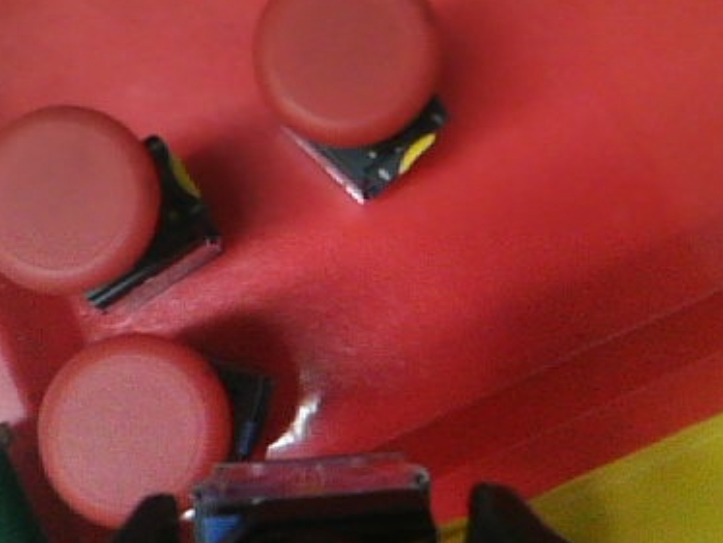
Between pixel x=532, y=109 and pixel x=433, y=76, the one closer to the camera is pixel x=433, y=76.
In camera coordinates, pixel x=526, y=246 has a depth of 26.4 centimetres.
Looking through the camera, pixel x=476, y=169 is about 26.7 centimetres away.
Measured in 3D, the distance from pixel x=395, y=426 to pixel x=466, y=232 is 5.7 centimetres.
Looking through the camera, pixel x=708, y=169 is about 26.6 centimetres away.
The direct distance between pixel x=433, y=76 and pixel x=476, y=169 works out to 7.1 centimetres.
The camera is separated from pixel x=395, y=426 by 25.9 centimetres.
